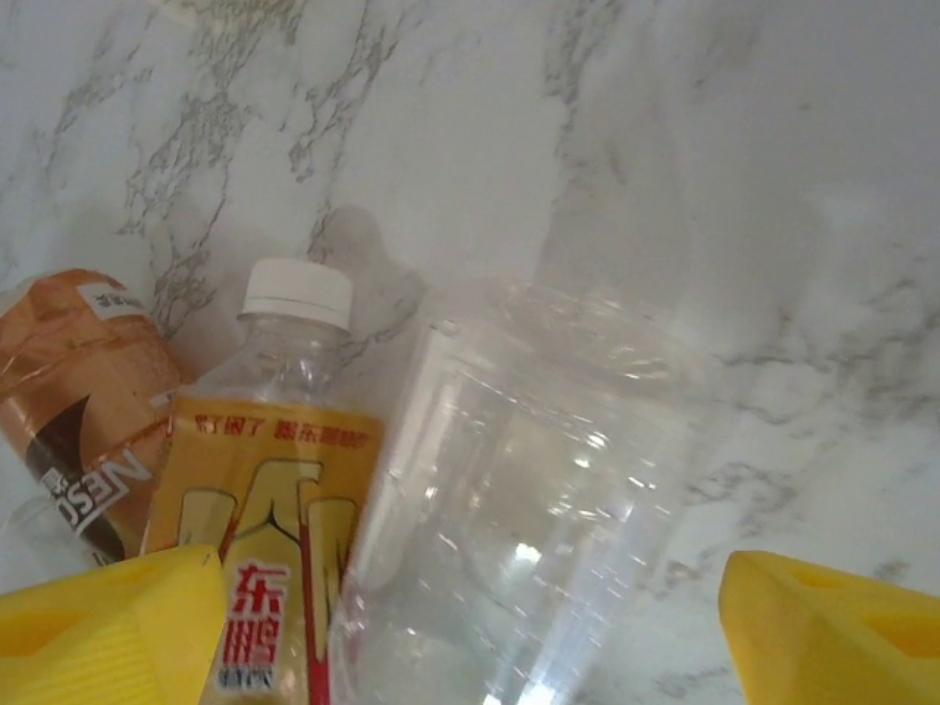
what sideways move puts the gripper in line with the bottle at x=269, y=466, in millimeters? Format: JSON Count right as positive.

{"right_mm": -49}

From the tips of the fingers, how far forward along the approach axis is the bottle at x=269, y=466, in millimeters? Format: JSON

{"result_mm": 45}

